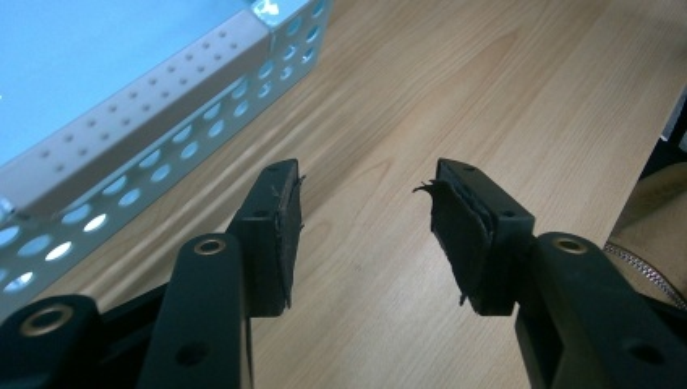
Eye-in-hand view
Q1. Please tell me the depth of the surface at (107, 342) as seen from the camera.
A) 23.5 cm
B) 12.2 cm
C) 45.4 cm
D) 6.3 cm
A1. D

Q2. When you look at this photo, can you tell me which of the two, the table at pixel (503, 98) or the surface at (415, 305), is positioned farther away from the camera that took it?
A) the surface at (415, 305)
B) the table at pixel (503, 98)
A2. B

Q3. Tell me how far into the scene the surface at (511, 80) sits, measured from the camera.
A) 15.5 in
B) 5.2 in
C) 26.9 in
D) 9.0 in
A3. D

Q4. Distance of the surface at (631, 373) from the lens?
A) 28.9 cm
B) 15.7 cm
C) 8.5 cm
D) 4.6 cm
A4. D

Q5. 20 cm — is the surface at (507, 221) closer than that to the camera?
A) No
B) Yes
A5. B

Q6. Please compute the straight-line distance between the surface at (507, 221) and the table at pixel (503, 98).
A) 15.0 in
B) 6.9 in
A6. B

